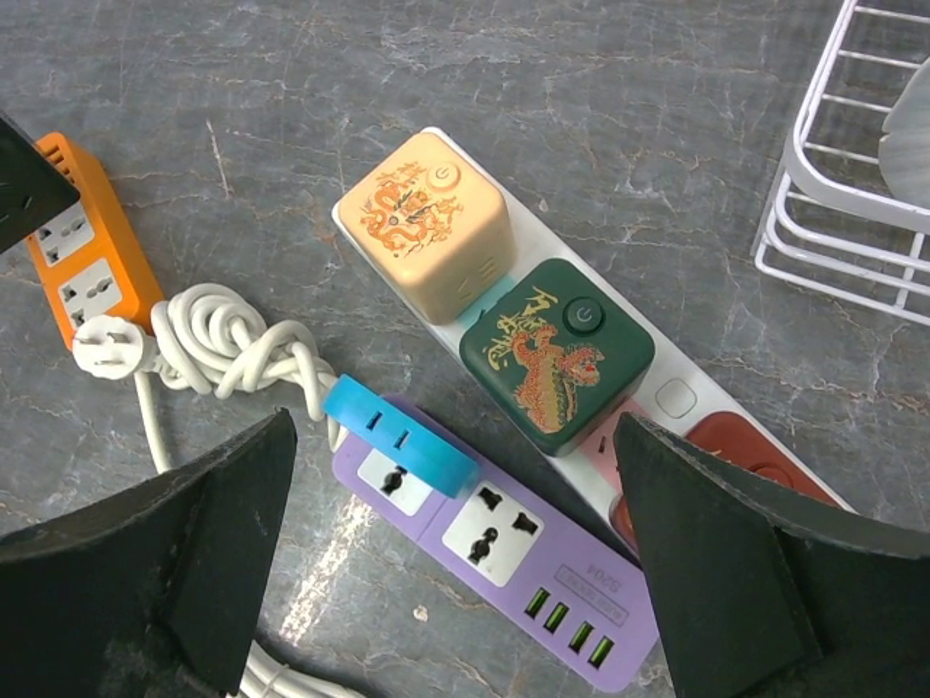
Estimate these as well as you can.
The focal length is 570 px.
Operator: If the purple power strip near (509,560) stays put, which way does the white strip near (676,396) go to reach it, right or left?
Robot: Left
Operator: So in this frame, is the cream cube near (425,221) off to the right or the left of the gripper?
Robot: Left
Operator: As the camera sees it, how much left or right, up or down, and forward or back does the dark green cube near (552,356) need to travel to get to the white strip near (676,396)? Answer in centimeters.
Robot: Right by 6.2 centimetres, down by 1.8 centimetres, forward by 4.5 centimetres
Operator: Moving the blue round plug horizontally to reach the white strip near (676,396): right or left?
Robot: Right
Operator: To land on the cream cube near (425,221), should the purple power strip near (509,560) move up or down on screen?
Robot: Up
